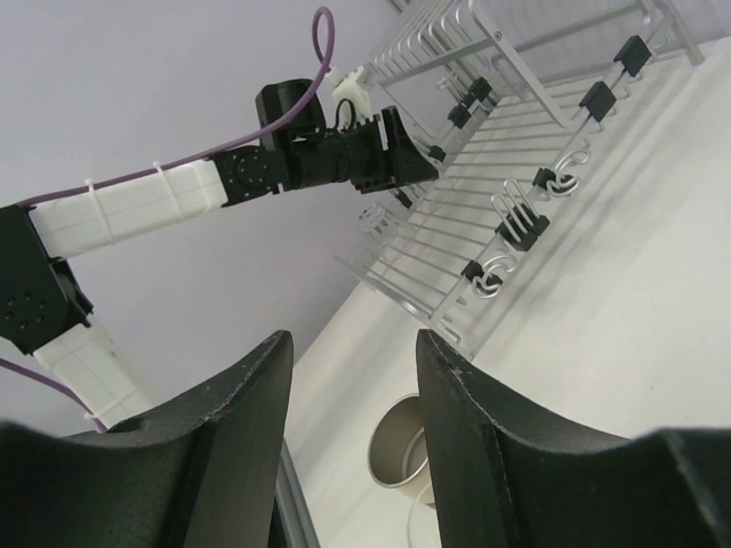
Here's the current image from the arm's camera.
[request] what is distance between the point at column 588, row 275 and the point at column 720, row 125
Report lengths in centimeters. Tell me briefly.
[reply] Straight line: 18.6 centimeters.
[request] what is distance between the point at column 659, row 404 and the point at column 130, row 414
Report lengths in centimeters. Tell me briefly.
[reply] Straight line: 45.8 centimeters.
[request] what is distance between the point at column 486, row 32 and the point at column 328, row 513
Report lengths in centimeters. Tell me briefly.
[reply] Straight line: 51.7 centimeters.
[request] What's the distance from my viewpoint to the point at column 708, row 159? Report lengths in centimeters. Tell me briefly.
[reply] Roughly 40.1 centimeters from the viewpoint.
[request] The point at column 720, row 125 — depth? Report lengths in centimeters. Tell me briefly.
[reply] Somewhere near 41.5 centimeters.
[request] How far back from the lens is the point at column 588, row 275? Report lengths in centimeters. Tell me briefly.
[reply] The camera is 42.5 centimeters from the point at column 588, row 275.
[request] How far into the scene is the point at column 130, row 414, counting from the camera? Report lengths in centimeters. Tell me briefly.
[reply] 43.9 centimeters.
